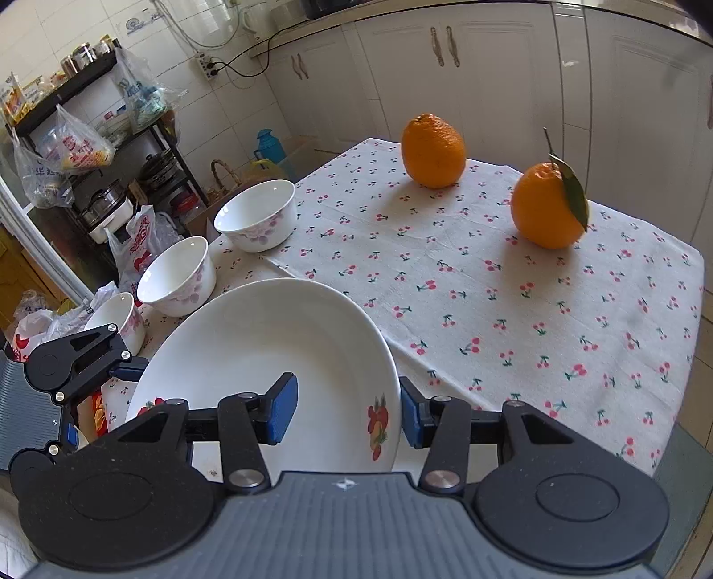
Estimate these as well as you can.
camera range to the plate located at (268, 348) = 19 cm
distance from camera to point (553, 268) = 27 cm
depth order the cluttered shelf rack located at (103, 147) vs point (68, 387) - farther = the cluttered shelf rack located at (103, 147)
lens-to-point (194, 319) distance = 20 cm
